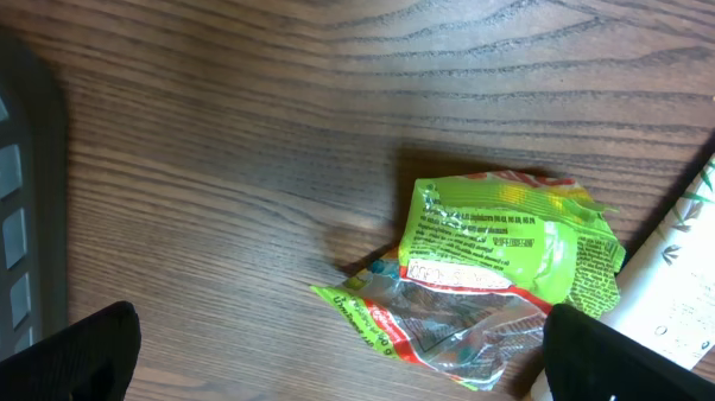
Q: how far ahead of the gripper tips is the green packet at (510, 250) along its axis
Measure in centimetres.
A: 6.5 cm.
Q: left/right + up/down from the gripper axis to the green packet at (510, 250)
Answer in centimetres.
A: 7.4 cm right; 2.3 cm down.
